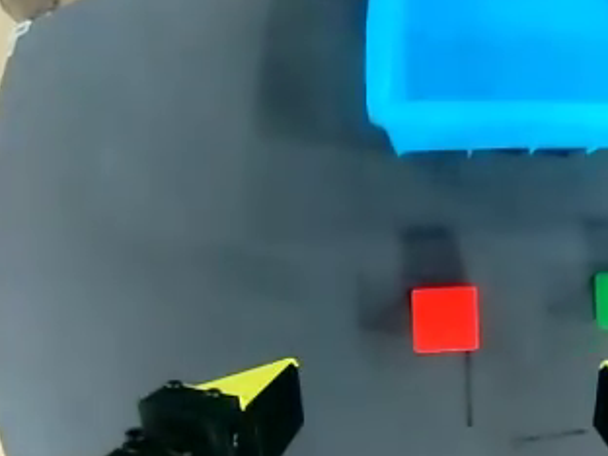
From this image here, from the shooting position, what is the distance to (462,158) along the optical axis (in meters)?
0.20

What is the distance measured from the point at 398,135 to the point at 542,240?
9.4 cm

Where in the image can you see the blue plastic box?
[570, 14]

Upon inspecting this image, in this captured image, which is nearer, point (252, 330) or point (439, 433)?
point (439, 433)

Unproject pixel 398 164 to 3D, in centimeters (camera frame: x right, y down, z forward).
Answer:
(5.0, -3.4, 21.3)

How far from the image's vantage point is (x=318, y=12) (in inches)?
9.51

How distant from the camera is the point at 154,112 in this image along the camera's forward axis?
26.5 centimetres

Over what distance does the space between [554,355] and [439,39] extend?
0.623 feet

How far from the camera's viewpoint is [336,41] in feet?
0.77

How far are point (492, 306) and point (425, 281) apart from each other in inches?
1.46

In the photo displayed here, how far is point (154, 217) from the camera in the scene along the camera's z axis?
0.832 feet

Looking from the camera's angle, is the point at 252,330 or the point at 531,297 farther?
the point at 252,330

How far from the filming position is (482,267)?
194 mm

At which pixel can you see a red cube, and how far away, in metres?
(447, 318), 0.171 metres

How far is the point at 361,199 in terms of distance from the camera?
0.711 feet

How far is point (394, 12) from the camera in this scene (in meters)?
0.16

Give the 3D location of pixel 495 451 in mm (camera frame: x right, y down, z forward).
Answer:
(94, 125, 182)

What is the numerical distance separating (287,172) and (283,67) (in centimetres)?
6.9
